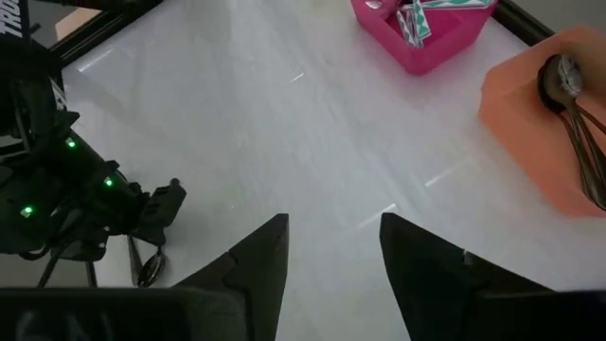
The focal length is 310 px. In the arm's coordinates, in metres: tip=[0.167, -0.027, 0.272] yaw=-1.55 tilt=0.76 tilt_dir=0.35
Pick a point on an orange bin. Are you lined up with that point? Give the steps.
Orange bin: pixel (525, 126)
Spot straight below the gripper: (384, 266)
Gap right in the image ≈ 0.169 m
Gap up in the image ≈ 0.146 m
Image right, in the arm's axes = (cos(yaw), sin(yaw)) = (cos(-1.55), sin(-1.55)) = (0.021, -1.000)
Image up, in the arm's axes = (-sin(yaw), cos(yaw)) = (1.000, 0.021)
Move = gap right · image right + gap up · image up = 0.169 · (0.021, -1.000) + 0.146 · (1.000, 0.021) = (0.150, -0.166) m
Goal = tip + move = (0.167, -0.027) + (0.150, -0.166) = (0.317, -0.193) m
Length of the move = √(0.150² + (-0.166)²) = 0.224 m
Lined up (within 0.02 m)? 0.224 ≥ 0.02, so no
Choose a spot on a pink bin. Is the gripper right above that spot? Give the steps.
Pink bin: pixel (457, 24)
Spot straight below the gripper: (384, 266)
Gap right in the image ≈ 0.124 m
Gap up in the image ≈ 0.304 m
Image right, in the arm's axes = (cos(yaw), sin(yaw)) = (cos(-1.55), sin(-1.55)) = (0.021, -1.000)
Image up, in the arm's axes = (-sin(yaw), cos(yaw)) = (1.000, 0.021)
Move = gap right · image right + gap up · image up = 0.124 · (0.021, -1.000) + 0.304 · (1.000, 0.021) = (0.307, -0.118) m
Goal = tip + move = (0.167, -0.027) + (0.307, -0.118) = (0.474, -0.145) m
Length of the move = √(0.307² + (-0.118)²) = 0.329 m
Lined up (within 0.02 m)? 0.329 ≥ 0.02, so no
